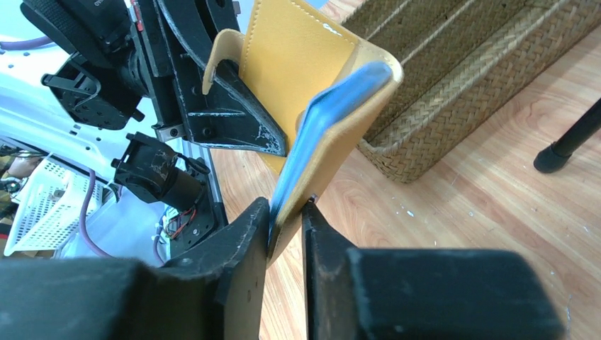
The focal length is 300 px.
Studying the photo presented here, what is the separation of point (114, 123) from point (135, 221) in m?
0.420

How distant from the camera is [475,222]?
26.5 cm

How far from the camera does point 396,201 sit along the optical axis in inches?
12.58

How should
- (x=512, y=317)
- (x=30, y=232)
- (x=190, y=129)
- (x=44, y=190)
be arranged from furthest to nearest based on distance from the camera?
(x=44, y=190), (x=30, y=232), (x=190, y=129), (x=512, y=317)

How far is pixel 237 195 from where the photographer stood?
0.491 metres

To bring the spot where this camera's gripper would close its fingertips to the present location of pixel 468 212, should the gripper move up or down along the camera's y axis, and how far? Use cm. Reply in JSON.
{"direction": "down", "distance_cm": 2.2}

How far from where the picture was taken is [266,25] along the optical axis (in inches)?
6.26

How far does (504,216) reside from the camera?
0.831 ft

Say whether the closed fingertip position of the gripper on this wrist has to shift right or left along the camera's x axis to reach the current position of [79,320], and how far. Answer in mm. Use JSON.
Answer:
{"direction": "left", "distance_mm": 16}

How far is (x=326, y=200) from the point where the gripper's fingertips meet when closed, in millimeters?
231

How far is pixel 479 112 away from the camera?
291 millimetres

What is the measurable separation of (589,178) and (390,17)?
280mm

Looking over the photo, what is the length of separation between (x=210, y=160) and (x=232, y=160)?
0.240 ft

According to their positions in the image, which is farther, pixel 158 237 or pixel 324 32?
pixel 158 237

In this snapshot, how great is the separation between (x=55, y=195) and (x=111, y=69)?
76.3cm

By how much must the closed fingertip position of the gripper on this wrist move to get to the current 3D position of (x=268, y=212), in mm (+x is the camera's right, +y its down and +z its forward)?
(-7, 1, -16)

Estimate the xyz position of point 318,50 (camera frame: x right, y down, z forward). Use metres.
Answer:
(0.010, -0.058, 0.149)

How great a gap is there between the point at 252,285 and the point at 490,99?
29.4 centimetres

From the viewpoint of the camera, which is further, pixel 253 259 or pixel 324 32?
pixel 324 32

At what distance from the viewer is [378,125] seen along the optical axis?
370mm

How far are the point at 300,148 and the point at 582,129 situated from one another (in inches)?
8.51

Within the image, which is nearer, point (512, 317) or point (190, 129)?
point (512, 317)

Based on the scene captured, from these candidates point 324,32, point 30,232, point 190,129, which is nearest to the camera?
point 324,32

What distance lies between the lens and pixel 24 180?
1.211 metres

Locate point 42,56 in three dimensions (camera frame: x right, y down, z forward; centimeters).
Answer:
(-26.7, -11.7, 31.6)

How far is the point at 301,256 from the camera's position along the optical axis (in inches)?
13.92

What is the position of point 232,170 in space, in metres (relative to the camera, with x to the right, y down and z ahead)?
(-0.116, 0.004, 0.539)
